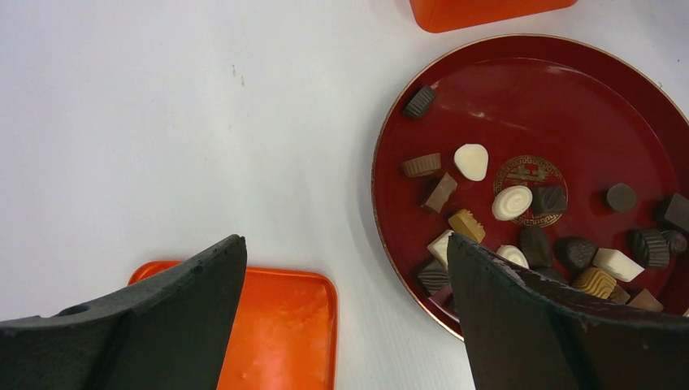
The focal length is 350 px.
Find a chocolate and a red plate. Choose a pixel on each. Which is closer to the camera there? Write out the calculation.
Chocolate: pixel (446, 187), depth ≈ 30.8 cm
Red plate: pixel (575, 122), depth ≈ 34.2 cm
Compare the depths: 30.8 < 34.2
Closer: chocolate
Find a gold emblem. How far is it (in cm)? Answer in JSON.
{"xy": [530, 171], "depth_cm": 33.1}
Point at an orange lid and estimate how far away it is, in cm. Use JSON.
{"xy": [280, 355], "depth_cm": 29.8}
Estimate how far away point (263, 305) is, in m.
0.308
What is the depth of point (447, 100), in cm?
34.6
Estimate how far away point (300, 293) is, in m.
0.309
